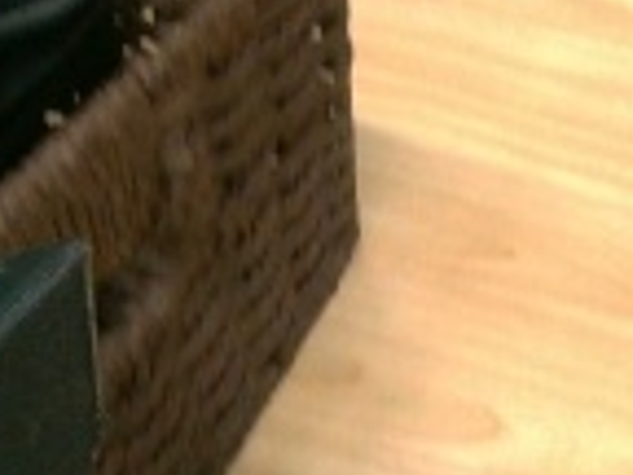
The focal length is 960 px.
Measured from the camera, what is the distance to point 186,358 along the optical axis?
21.3 centimetres

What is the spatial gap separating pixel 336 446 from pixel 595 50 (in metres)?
0.206

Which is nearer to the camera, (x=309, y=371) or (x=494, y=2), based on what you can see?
(x=309, y=371)

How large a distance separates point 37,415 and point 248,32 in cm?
12.8

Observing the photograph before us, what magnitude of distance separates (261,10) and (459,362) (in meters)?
0.121

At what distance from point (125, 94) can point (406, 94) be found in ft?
0.681

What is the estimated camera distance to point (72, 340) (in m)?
0.089

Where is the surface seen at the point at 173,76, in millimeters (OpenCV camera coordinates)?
(-25, -29, 175)

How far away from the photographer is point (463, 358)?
0.890 feet

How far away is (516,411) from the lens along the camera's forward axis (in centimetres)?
25.8

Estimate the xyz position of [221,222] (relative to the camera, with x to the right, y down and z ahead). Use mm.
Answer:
(-20, -3, 210)

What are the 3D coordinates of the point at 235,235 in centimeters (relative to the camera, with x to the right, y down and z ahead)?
(-1.8, 0.0, 21.9)

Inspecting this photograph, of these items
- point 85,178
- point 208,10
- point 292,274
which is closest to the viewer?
point 85,178

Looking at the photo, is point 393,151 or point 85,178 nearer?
point 85,178

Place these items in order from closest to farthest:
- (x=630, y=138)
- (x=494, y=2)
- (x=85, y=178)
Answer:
(x=85, y=178) → (x=630, y=138) → (x=494, y=2)

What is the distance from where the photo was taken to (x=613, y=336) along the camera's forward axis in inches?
10.78

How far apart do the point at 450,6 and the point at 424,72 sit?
4.7 centimetres

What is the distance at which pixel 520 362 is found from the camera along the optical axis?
0.269 meters

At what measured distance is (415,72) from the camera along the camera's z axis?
371mm

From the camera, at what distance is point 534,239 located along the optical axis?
0.304 meters

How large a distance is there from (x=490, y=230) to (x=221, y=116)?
136 mm

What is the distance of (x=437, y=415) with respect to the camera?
0.848ft

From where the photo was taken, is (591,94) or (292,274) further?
(591,94)
